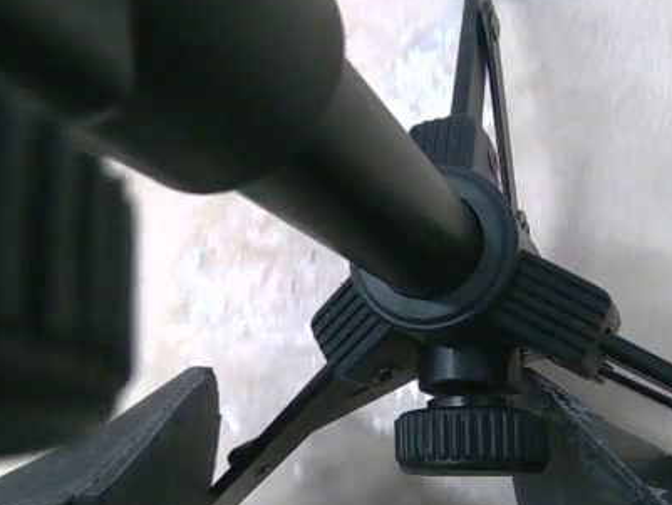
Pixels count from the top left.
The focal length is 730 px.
Q: What depth does the camera see pixel (x=532, y=326) at?
Options: 3.0in | 7.2in | 11.1in | 4.6in
A: 4.6in
Q: For my depth test, please say which of pixel (x=116, y=473) and pixel (x=510, y=78) is the farther object.
Options: pixel (x=116, y=473) | pixel (x=510, y=78)
A: pixel (x=510, y=78)
Q: Distance of pixel (x=463, y=500) from camera < 10in?
Options: No | Yes
A: Yes
